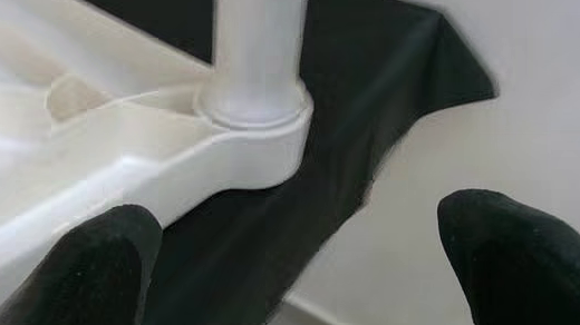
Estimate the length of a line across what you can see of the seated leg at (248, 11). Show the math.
Real size ≈ 4.0 cm
Edge pixels: (217, 10), (303, 13)
Size in the image = √((303 - 217)² + (13 - 10)²) = 86 px
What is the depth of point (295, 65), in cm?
22.7
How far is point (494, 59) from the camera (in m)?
0.486
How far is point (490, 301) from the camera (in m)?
0.081
